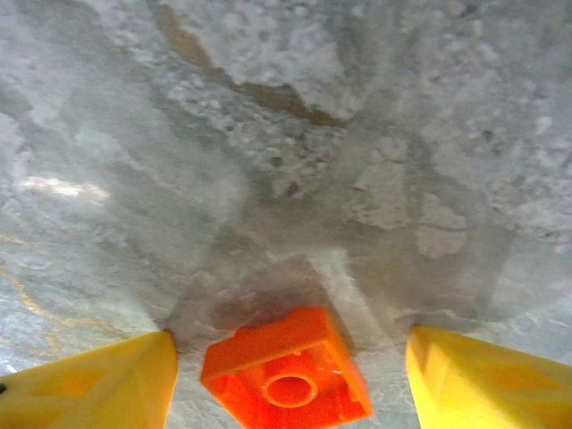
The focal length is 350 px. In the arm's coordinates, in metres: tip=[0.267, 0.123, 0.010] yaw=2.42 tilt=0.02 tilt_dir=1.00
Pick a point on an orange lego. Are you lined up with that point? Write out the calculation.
Orange lego: pixel (282, 374)
Going straight down, the gripper lands at: (291, 347)
Error right in the picture ≈ -0.002 m
Error up in the picture ≈ 0.005 m, after correcting for the viewing angle (in raw pixels, the point is below the landing spot)
Picture right, in the arm's axes = (cos(yaw), sin(yaw)) = (cos(2.42), sin(2.42)) = (-0.751, 0.661)
Picture up, in the arm's axes = (-sin(yaw), cos(yaw)) = (-0.661, -0.751)
Move = error right × picture right + error up × picture up = -0.002 × (-0.751, 0.661) + 0.005 × (-0.661, -0.751) = (-0.002, -0.005) m
Goal = tip + move = (0.267, 0.123) + (-0.002, -0.005) = (0.265, 0.118) m
Distance to move = √((-0.002)² + (-0.005)²) = 0.005 m
Lined up (within 0.02 m)? 0.005 < 0.02, so yes
